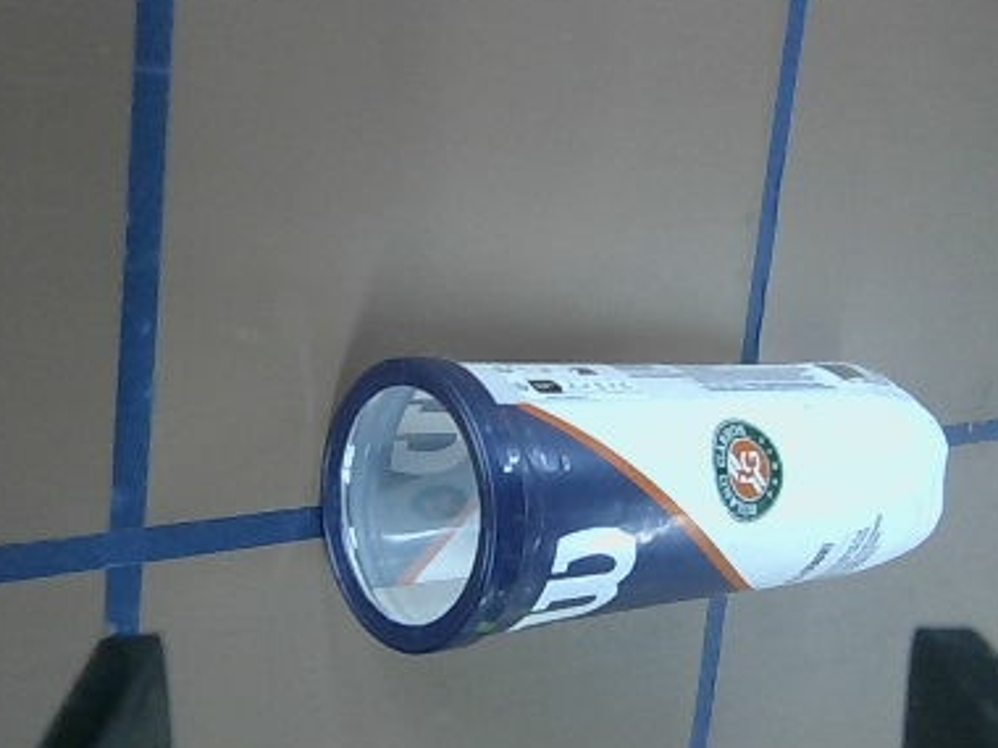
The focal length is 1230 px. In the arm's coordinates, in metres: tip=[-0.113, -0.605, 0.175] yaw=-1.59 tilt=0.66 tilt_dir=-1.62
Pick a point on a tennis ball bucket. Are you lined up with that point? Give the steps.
Tennis ball bucket: at (497, 497)
Spot straight below the gripper: (53, 389)
Offset right in the image ≈ 0.080 m
Offset up in the image ≈ -0.025 m
Image right, in the arm's axes = (cos(yaw), sin(yaw)) = (cos(-1.59), sin(-1.59)) = (-0.019, -1.000)
Image up, in the arm's axes = (-sin(yaw), cos(yaw)) = (1.000, -0.019)
Move = offset right * image right + offset up * image up = 0.080 * (-0.019, -1.000) + (-0.025) * (1.000, -0.019) = (-0.027, -0.080) m
Goal = tip + move = (-0.113, -0.605) + (-0.027, -0.080) = (-0.140, -0.685) m
Length of the move = sqrt((-0.027)^2 + (-0.080)^2) = 0.084 m
Lined up (within 0.02 m)? 0.084 >= 0.02, so no
